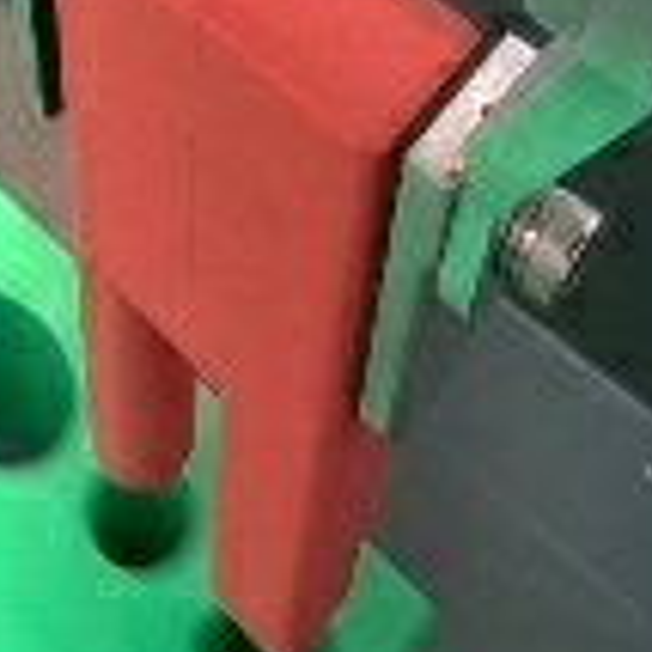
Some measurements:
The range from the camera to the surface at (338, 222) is 12 cm.
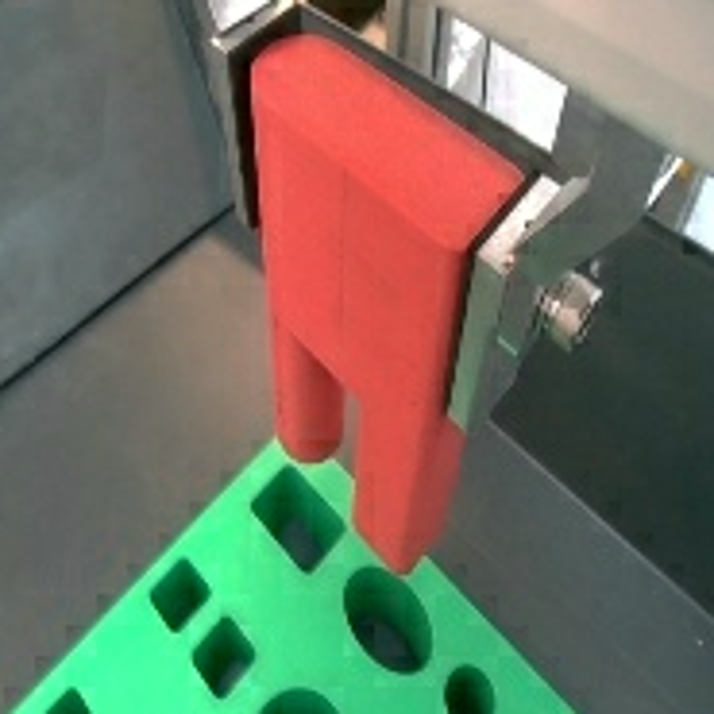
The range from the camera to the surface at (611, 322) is 36 cm.
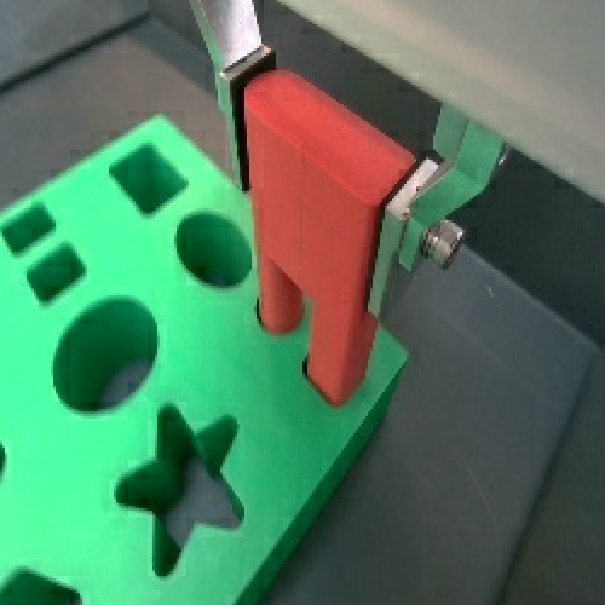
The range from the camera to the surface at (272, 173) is 13 cm.
